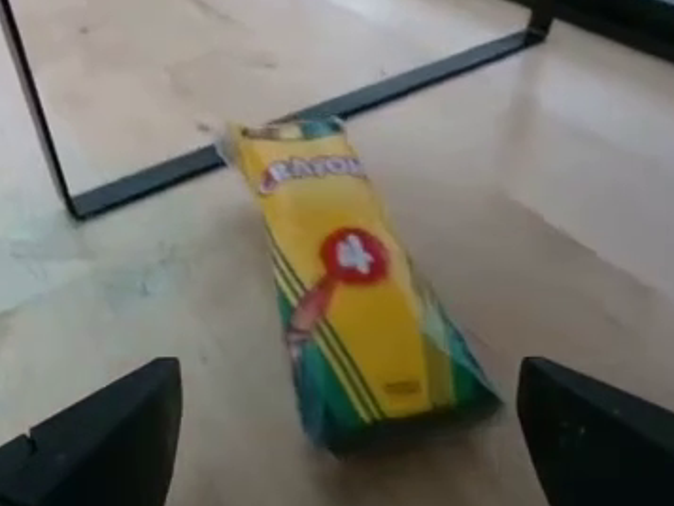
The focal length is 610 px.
1. What's the range from the camera to point column 367, row 414 (cm)? Just the number.
10.2
2. What's the range from the camera to the yellow crayon pack at column 353, row 284 (cm)? Just the number.
12.0
3. What's the range from the camera to point column 293, row 270 (cm)? Just the number.
12.3
4. What's the range from the camera to point column 673, row 80 (cm)? Just the number.
23.9
5. What's the range from the camera to point column 289, row 219 (cm)? Just the number.
13.2
6. What's the range from the camera to point column 648, row 74 (cm)? Just the number.
24.1
